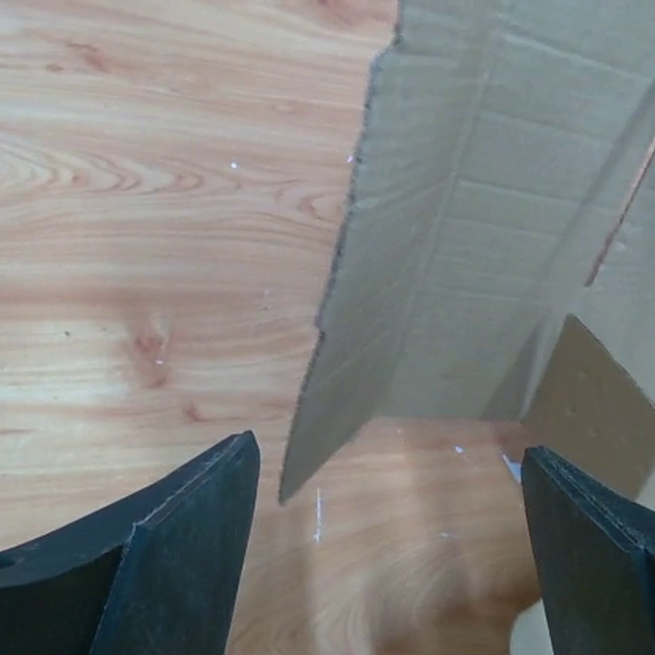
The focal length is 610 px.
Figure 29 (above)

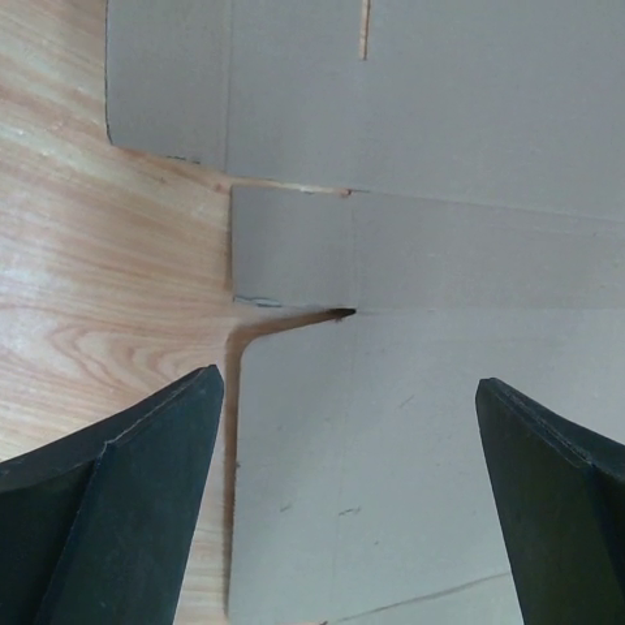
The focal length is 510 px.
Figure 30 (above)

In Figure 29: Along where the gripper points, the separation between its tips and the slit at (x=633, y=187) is 10 cm.
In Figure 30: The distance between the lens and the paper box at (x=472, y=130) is 27 cm.
